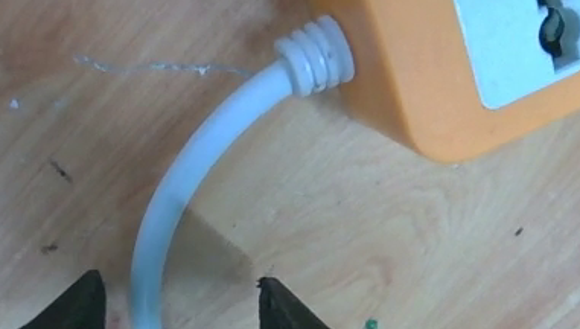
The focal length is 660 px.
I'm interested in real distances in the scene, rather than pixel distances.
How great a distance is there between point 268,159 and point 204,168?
0.017 metres

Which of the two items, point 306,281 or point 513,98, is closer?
point 513,98

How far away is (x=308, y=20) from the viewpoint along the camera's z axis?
0.465 feet

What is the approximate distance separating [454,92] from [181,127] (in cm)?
5.5

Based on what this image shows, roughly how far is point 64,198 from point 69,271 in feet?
0.059

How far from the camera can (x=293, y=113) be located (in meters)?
0.147

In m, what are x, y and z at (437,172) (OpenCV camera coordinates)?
(0.034, 0.002, 0.162)

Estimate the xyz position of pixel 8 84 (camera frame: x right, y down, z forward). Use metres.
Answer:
(-0.057, -0.017, 0.128)

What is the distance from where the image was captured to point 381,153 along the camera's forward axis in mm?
156

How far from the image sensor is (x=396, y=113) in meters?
0.122

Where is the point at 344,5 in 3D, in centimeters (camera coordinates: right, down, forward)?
(0.9, -2.8, 12.1)

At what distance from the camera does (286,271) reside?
160mm

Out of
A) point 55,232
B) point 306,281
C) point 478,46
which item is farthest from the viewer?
point 306,281

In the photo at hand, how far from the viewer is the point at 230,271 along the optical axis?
0.155 m

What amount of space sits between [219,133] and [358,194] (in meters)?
0.041

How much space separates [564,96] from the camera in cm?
12.7

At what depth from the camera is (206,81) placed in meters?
0.139

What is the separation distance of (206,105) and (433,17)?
0.164ft

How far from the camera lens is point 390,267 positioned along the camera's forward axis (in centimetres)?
16.7

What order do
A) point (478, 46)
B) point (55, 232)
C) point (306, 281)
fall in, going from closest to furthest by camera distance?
1. point (478, 46)
2. point (55, 232)
3. point (306, 281)

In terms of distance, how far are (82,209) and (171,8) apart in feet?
0.155

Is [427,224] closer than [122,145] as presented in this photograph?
No
